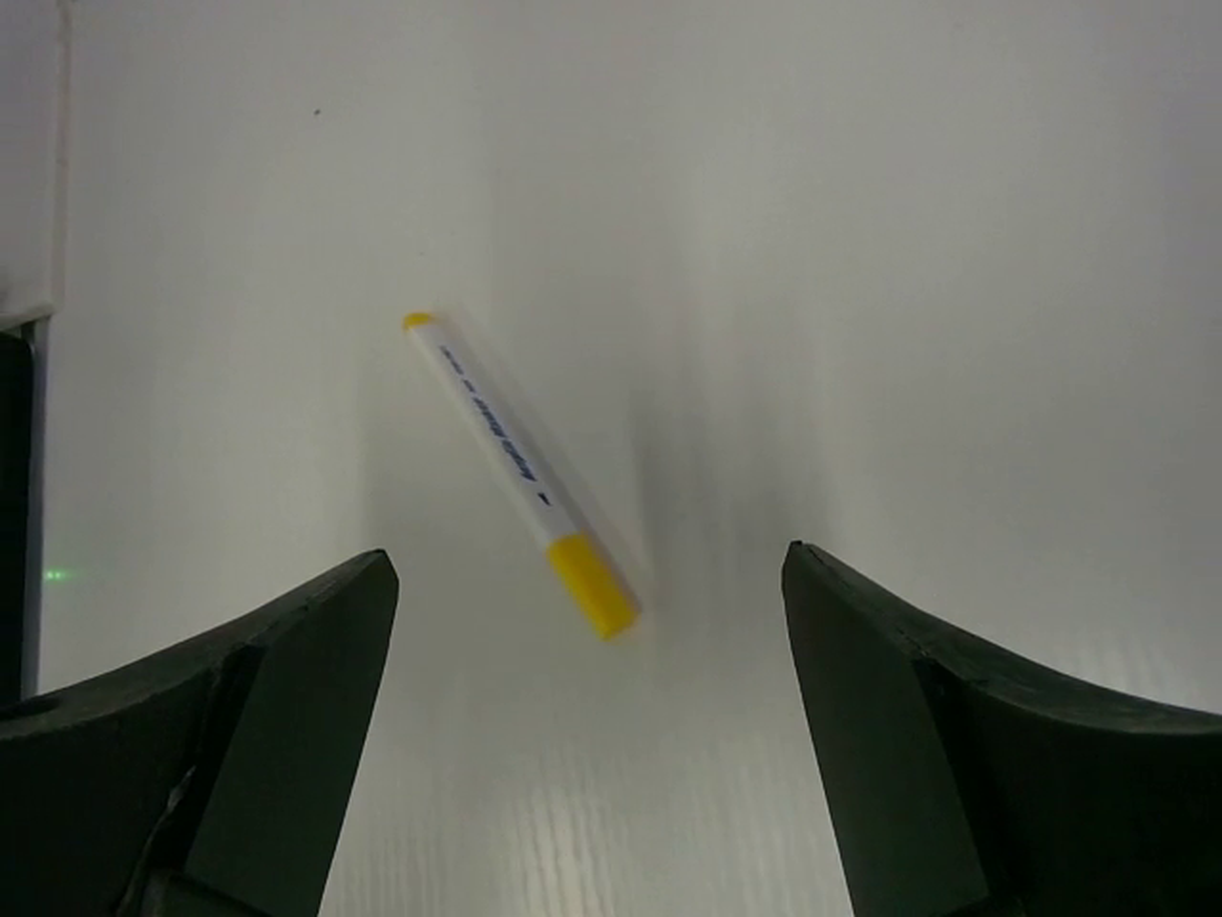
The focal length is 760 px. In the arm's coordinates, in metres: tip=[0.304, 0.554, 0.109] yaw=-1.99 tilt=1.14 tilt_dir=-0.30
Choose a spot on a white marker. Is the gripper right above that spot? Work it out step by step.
White marker: at (575, 558)
Going straight down, the gripper lands at: (662, 588)
Gap right in the image: about -0.023 m
Gap up in the image: about 0.008 m
Image right, in the arm's axes = (cos(yaw), sin(yaw)) = (cos(-1.99), sin(-1.99)) = (-0.407, -0.913)
Image up, in the arm's axes = (-sin(yaw), cos(yaw)) = (0.913, -0.407)
Move = gap right * image right + gap up * image up = -0.023 * (-0.407, -0.913) + 0.008 * (0.913, -0.407) = (0.017, 0.018) m
Target = tip + move = (0.304, 0.554) + (0.017, 0.018) = (0.321, 0.572) m
Length of the move = sqrt(0.017^2 + 0.018^2) = 0.025 m
Lined up (within 0.02 m)? 0.025 >= 0.02, so no
